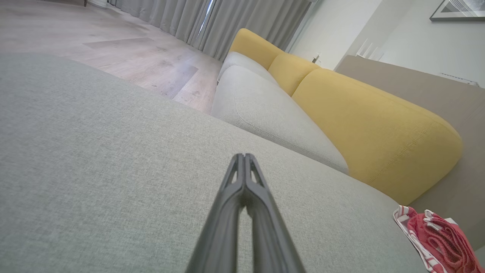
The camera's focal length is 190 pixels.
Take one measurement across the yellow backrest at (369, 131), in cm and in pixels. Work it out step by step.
Physical span: about 110.7 cm
Edge pixels: (295, 90), (445, 174)
Span in the image = sqrt((445 - 295)^2 + (174 - 90)^2) = 172 px
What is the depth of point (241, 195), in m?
0.077
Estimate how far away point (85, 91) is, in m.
0.258
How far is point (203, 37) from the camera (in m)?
3.216
